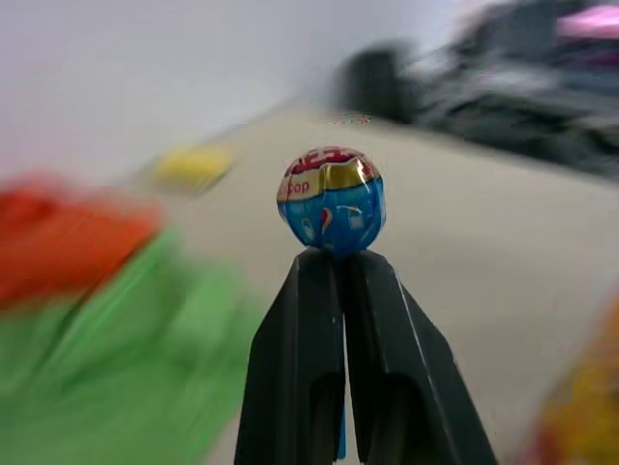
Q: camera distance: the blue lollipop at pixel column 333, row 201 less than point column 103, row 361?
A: yes
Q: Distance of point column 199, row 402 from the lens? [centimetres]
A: I'd say 30.6cm.
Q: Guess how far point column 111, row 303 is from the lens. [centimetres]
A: About 37.4cm.
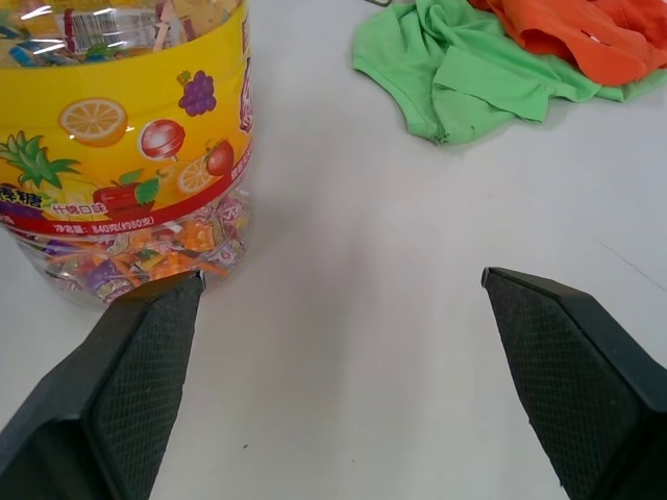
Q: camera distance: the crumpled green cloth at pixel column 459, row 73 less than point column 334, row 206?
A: no
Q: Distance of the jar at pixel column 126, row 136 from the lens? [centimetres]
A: I'd say 15.0cm.
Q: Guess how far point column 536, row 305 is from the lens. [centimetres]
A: About 7.9cm.
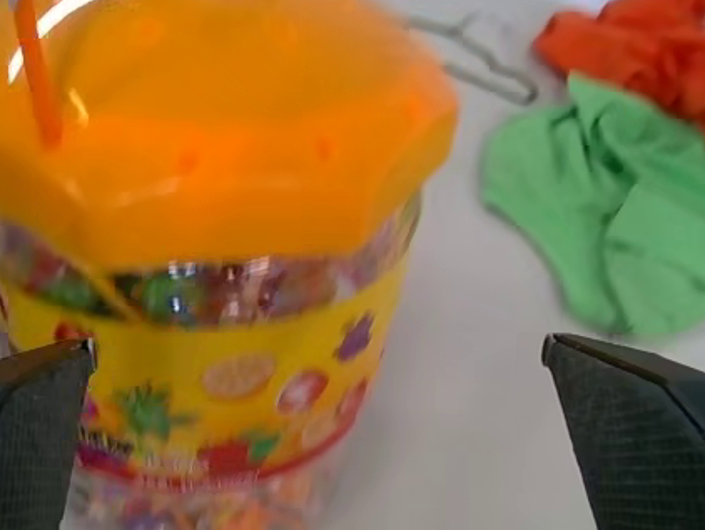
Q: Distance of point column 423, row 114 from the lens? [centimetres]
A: I'd say 16.8cm.
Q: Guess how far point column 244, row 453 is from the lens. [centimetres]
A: About 20.1cm.
